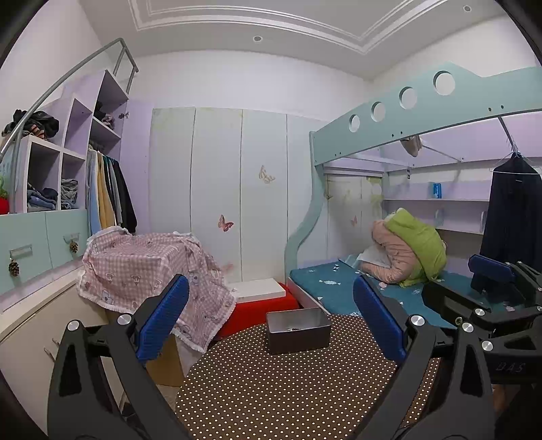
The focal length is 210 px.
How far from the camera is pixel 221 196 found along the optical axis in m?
1.592

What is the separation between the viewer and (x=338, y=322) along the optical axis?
52.0 centimetres

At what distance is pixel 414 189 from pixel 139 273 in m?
2.202

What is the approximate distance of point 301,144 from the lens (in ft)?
5.758

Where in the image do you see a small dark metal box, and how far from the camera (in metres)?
(298,331), 0.399 metres

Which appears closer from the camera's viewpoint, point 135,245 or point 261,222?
point 135,245

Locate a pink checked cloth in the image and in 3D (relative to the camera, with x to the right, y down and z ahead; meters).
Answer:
(152, 270), at (-0.517, 0.231, 0.781)

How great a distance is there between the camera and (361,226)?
6.473 ft

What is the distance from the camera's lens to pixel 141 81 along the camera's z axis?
4.205 feet

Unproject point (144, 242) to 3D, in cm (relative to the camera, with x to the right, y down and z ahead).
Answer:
(-71.7, 14.1, 101.3)

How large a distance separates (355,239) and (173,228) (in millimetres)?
1670

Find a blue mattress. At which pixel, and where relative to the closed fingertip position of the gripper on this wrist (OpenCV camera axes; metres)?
(389, 287), offset (0.842, 0.462, 1.115)

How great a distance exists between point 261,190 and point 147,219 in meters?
0.933

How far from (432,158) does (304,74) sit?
1.490 metres

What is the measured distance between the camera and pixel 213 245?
5.233ft

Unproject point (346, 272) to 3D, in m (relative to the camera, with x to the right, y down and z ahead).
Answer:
(0.628, 0.462, 1.625)

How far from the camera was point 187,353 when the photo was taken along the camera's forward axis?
795 mm

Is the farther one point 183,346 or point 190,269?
point 190,269

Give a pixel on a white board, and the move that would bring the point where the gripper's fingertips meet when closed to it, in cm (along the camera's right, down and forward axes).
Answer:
[259, 289], offset (-8.9, 50.4, 137.1)

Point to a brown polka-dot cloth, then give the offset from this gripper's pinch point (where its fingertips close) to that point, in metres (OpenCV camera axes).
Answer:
[288,389], offset (0.032, 0.284, 0.158)

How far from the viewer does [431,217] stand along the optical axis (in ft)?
4.696

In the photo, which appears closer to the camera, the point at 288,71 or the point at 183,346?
the point at 183,346
